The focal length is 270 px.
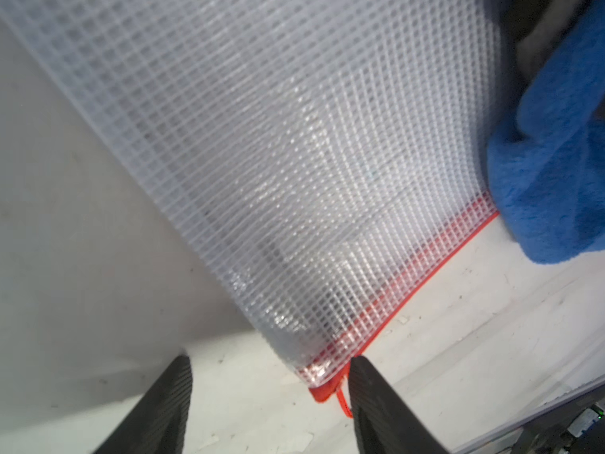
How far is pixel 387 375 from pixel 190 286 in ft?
0.39

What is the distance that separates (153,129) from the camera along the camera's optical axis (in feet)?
0.20

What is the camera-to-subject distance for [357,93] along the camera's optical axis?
75 mm

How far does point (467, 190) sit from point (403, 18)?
69 millimetres

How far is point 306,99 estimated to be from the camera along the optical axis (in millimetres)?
69

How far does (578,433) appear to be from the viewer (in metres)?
0.33

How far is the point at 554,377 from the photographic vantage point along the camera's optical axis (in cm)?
28.0

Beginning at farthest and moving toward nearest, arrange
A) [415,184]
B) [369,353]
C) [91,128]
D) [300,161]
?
[369,353] > [415,184] > [300,161] > [91,128]

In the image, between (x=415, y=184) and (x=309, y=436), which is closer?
(x=415, y=184)

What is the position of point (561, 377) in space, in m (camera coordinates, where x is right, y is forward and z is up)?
(0.247, 0.287, -0.135)

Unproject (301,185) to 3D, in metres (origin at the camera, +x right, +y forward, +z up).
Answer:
(-0.001, 0.080, 0.012)

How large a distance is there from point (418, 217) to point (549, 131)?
0.145 feet

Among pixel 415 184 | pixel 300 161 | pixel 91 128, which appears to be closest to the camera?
pixel 91 128

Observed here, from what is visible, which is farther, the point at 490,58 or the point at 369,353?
the point at 369,353

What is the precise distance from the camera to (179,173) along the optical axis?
0.218ft

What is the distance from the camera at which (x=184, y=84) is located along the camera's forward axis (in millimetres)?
57

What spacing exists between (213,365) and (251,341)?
1.6 cm

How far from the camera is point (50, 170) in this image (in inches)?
2.21

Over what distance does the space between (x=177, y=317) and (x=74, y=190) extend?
4.7cm

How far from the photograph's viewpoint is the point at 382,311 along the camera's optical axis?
121 millimetres

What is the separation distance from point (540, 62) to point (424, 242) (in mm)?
65

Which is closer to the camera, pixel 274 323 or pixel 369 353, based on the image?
pixel 274 323

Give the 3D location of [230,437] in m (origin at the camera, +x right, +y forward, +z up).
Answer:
(-0.032, 0.117, -0.087)
